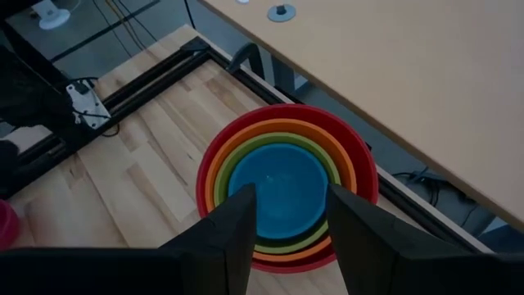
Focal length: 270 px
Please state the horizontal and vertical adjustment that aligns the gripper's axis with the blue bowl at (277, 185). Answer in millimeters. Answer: Shift 10 millimeters to the right and 160 millimeters down.
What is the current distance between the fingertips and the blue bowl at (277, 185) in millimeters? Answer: Distance is 342 millimeters.
